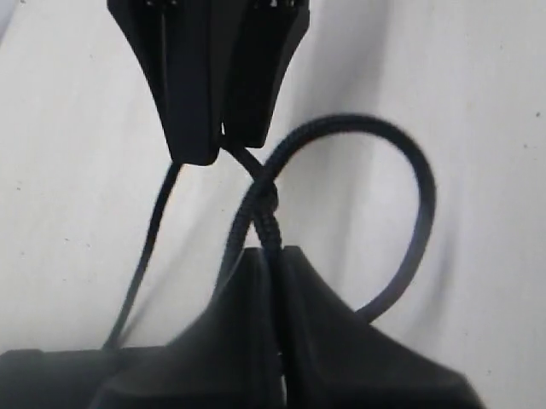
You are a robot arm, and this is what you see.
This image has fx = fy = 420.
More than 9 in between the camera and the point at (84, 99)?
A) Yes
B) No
A) Yes
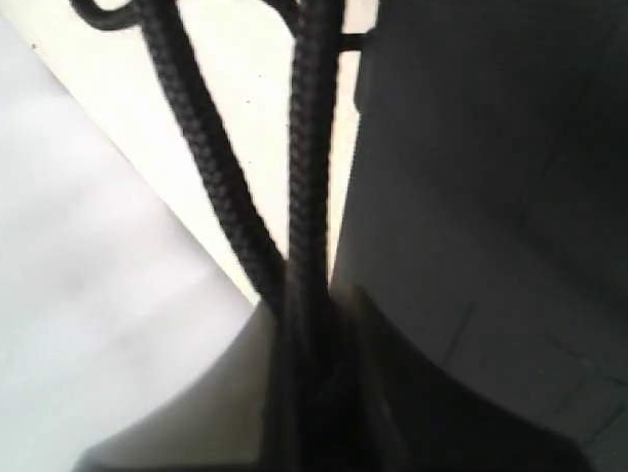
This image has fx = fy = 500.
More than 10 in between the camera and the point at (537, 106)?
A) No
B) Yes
A) No
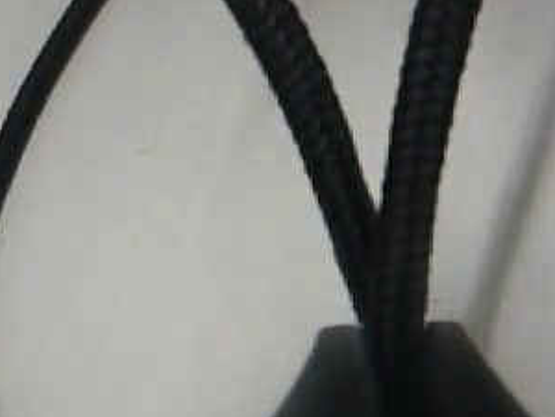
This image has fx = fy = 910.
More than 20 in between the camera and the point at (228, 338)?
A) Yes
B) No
B) No
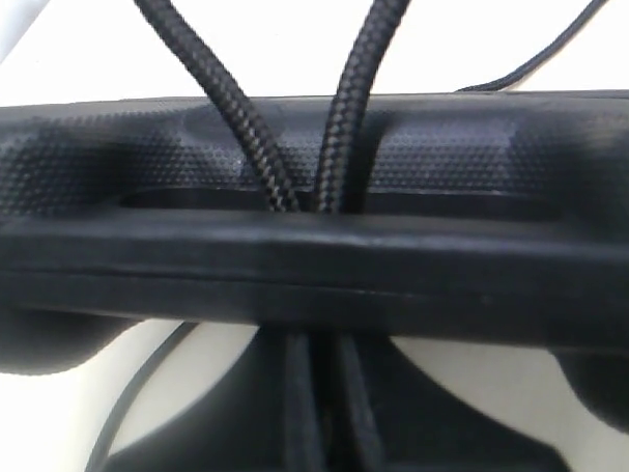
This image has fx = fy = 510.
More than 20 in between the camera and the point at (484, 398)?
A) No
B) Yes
A) No
